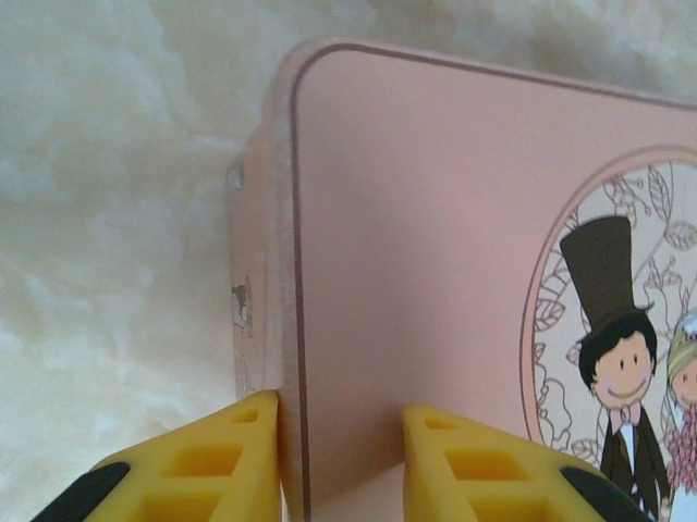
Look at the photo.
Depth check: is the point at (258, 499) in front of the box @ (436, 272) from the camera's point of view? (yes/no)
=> Yes
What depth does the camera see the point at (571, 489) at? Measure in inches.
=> Its depth is about 2.3 inches.
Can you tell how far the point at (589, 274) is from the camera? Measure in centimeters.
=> It's roughly 11.4 centimeters from the lens.
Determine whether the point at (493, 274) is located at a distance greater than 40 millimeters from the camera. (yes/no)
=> Yes
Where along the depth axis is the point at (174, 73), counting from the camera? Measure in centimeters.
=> Somewhere near 15.5 centimeters.
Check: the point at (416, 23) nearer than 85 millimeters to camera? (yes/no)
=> No
